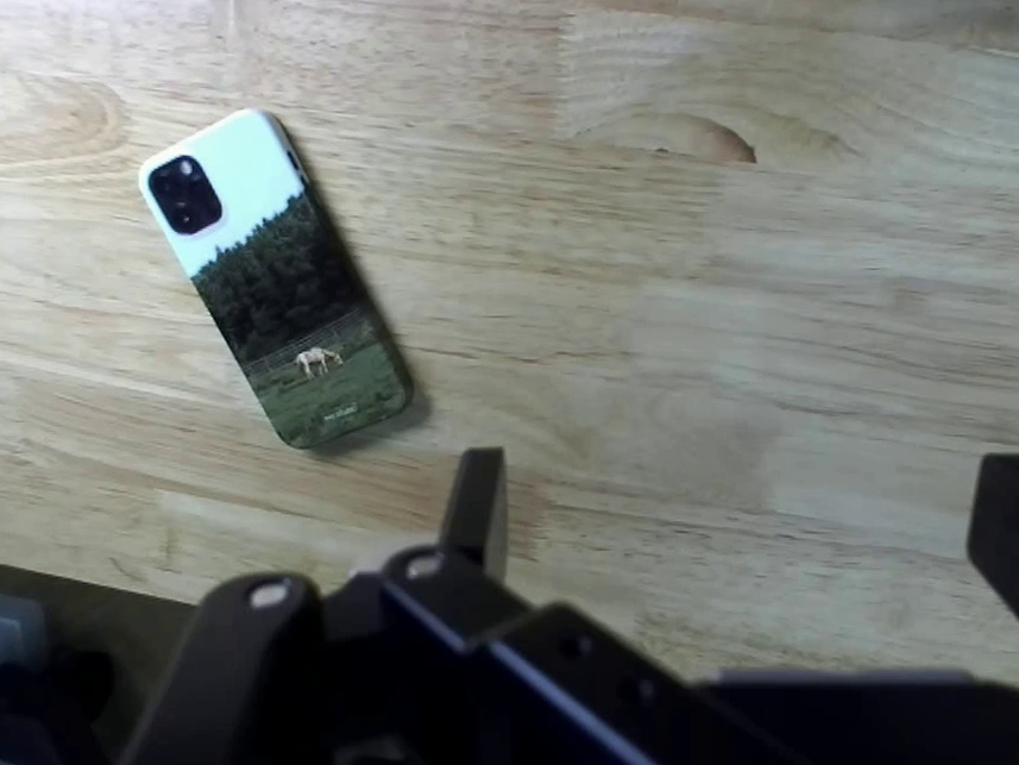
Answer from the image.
How long is the phone @ x=278, y=280, measured along its longest visible side? Answer: At full length, the phone @ x=278, y=280 measures close to 0.155 m.
The phone @ x=278, y=280 is how far from the camera? Answer: The distance from the camera to the phone @ x=278, y=280 is 0.395 m.
